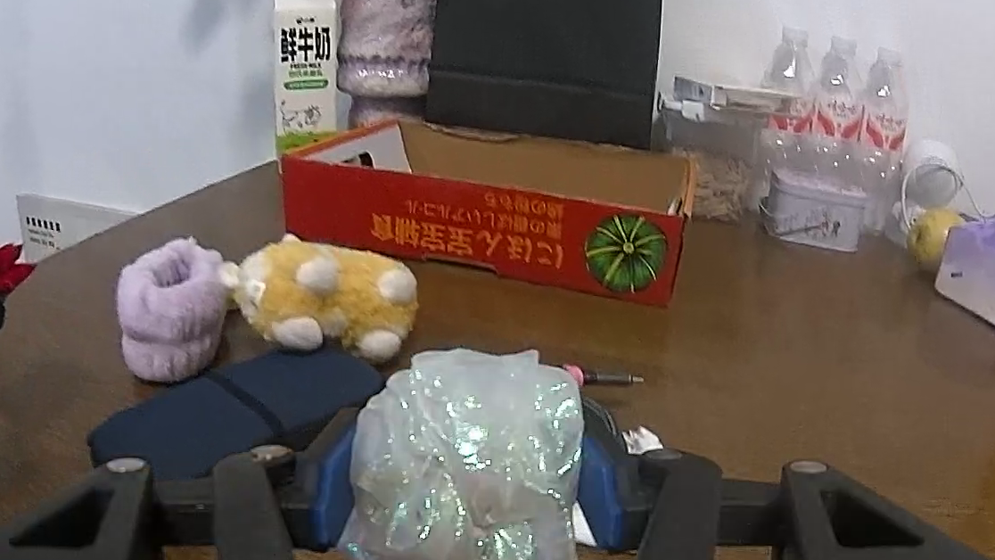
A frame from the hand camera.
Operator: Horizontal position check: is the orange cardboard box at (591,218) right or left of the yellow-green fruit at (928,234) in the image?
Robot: left
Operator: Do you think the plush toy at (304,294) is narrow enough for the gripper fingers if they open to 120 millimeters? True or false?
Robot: true
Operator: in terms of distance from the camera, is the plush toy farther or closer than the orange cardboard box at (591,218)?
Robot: closer
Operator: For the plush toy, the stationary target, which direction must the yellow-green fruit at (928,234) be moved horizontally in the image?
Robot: left
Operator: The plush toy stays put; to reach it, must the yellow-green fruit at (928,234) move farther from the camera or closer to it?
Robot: closer
